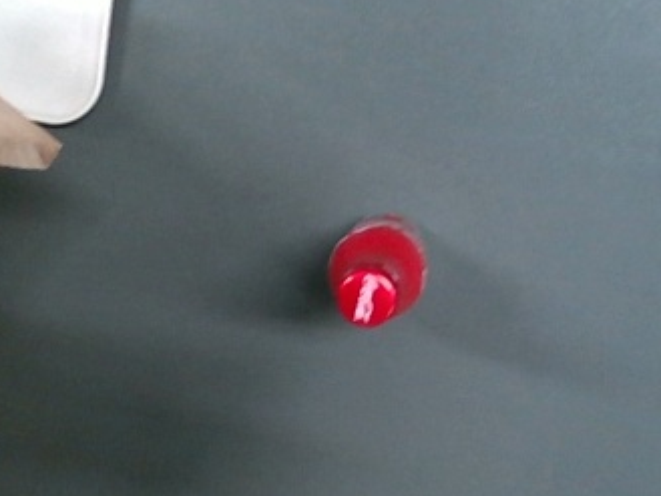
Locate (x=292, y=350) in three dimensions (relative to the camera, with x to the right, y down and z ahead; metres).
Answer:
(-0.027, 0.073, 0.541)

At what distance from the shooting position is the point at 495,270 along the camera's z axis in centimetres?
51.8

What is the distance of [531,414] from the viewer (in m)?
0.526

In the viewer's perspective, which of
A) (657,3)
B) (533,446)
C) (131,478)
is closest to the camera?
(657,3)

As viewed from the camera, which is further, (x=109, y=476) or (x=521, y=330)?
(x=109, y=476)

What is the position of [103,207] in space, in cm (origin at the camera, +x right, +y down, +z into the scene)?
(-16.0, -2.8, 54.6)

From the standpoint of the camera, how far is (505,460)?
53.1 cm

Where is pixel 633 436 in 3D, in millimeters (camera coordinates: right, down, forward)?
(207, 129, 519)

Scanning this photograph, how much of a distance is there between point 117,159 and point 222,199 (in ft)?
0.257

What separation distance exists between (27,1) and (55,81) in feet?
0.182

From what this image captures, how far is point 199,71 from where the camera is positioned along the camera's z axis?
52.8 cm

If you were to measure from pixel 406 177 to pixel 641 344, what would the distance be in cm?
19.1

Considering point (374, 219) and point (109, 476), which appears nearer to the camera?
point (374, 219)

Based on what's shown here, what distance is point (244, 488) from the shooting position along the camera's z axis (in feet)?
1.827

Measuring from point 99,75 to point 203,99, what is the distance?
0.240ft

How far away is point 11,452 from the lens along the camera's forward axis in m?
0.576

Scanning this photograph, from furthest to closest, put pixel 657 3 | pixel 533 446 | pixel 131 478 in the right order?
1. pixel 131 478
2. pixel 533 446
3. pixel 657 3

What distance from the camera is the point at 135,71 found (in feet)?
1.747

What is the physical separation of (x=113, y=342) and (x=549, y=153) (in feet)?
1.077

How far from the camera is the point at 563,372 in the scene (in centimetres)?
52.0

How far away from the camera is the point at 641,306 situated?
0.510 metres

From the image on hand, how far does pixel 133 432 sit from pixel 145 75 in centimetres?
25.6

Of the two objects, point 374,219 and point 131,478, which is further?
point 131,478
